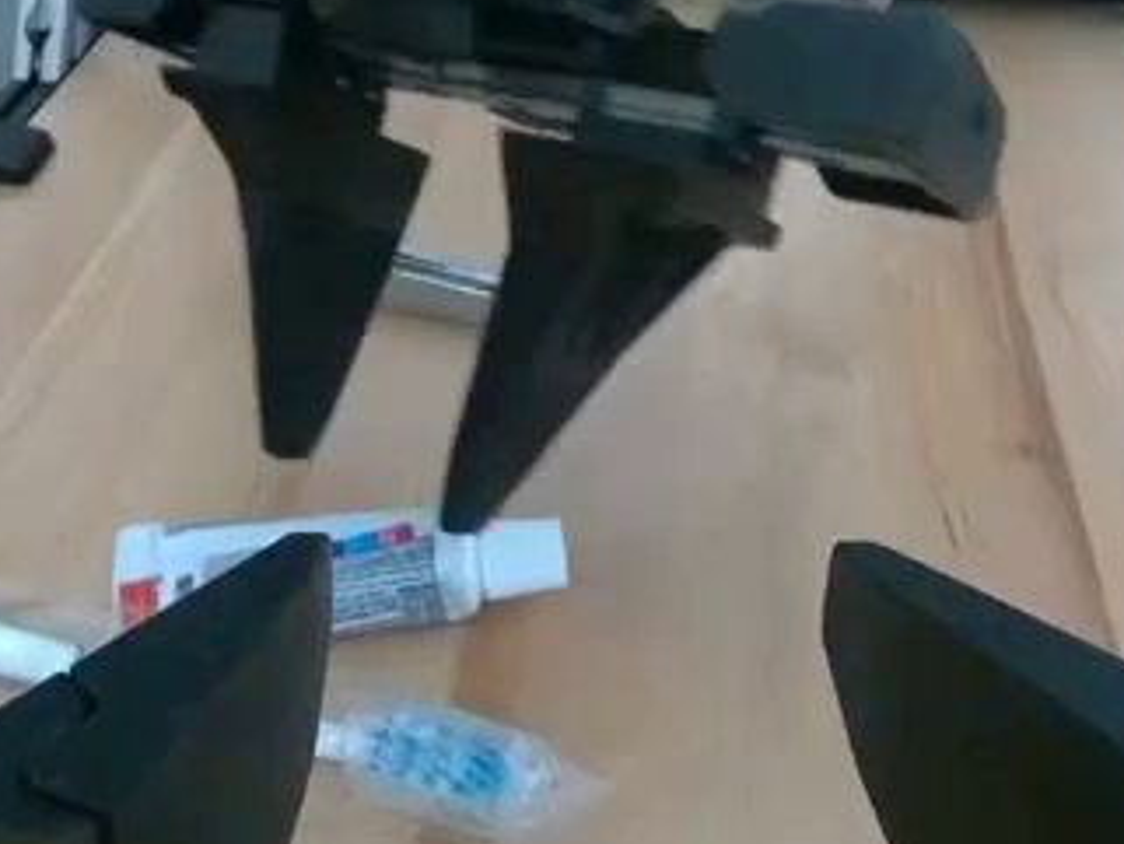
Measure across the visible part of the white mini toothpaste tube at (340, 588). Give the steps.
Actual span ≈ 2.6 cm
Opposite edges: (336, 515), (343, 633)
Span in pixels = √((343 - 336)² + (633 - 515)²) = 118 px
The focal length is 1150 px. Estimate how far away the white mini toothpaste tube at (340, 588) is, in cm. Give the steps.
Distance = focal length × actual span / span in pixels = 1150 × 2.6 / 118 = 25.3 cm
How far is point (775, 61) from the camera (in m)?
0.159
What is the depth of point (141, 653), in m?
0.078
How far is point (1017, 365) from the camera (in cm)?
30.4
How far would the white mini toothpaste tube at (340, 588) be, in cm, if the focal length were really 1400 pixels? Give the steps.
Distance = focal length × actual span / span in pixels = 1400 × 2.6 / 118 = 30.8 cm
